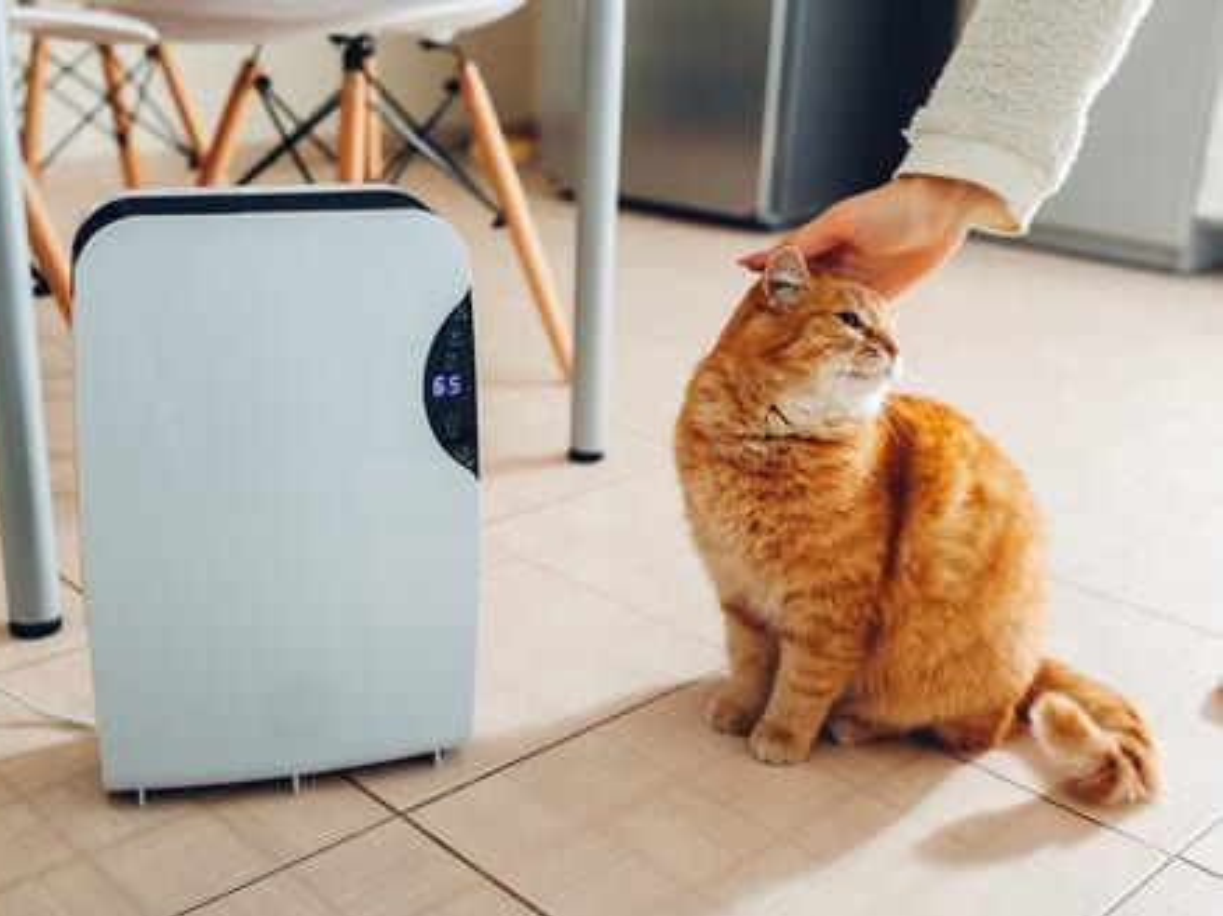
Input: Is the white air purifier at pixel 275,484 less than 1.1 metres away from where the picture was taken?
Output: no
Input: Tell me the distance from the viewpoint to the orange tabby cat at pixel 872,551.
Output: That's 1.74 metres.
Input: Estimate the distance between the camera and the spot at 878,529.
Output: 1.74 metres or so.
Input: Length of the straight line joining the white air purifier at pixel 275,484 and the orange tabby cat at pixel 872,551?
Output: About 0.46 metres apart.
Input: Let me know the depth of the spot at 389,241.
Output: The camera is 1.62 metres from the spot at 389,241.
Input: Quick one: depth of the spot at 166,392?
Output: Around 1.61 metres.
